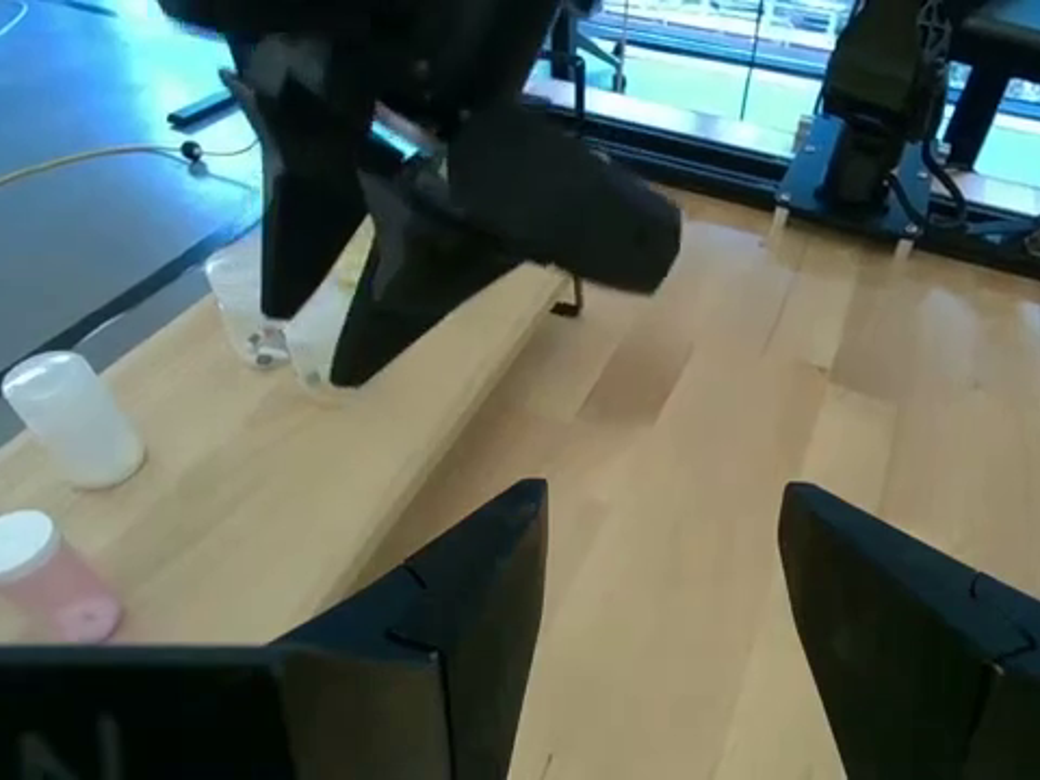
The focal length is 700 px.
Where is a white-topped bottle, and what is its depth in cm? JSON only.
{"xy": [57, 393], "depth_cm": 29.9}
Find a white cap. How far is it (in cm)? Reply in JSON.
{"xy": [14, 544], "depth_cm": 24.0}
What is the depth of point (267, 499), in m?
0.333
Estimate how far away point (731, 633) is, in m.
0.344
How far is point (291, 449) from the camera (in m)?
0.353
